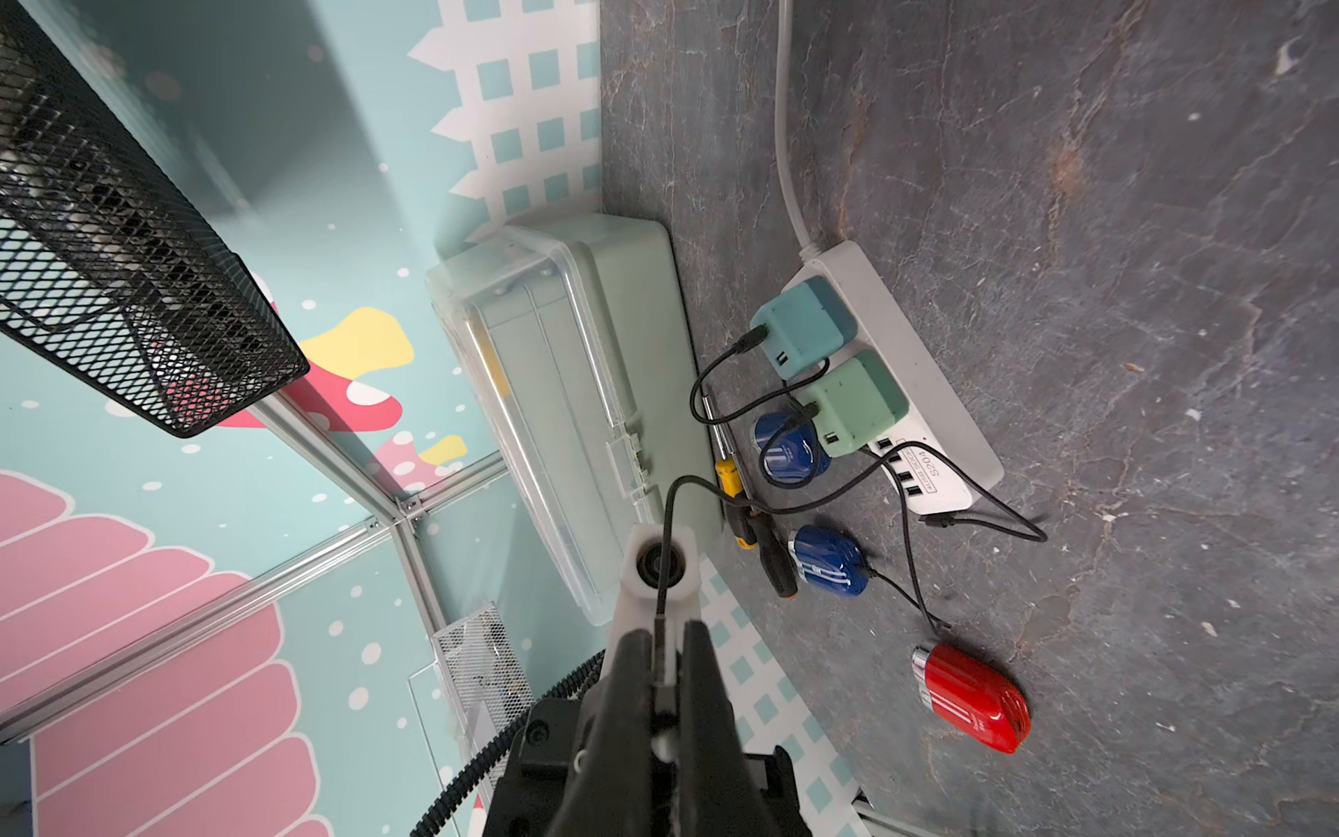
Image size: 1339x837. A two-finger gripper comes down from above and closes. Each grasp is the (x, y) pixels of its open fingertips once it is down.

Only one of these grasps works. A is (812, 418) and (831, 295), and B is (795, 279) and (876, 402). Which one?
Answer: A

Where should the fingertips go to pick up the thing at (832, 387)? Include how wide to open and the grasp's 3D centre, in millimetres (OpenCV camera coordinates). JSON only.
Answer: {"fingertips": [[733, 335], [798, 445]], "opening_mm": 71, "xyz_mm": [63, -9, 277]}

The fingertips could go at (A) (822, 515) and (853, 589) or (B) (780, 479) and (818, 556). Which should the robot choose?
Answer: A

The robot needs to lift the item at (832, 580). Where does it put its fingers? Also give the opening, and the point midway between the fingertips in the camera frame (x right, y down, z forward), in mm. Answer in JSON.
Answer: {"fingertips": [[819, 513], [863, 596]], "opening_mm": 79, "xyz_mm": [166, 126, 425]}

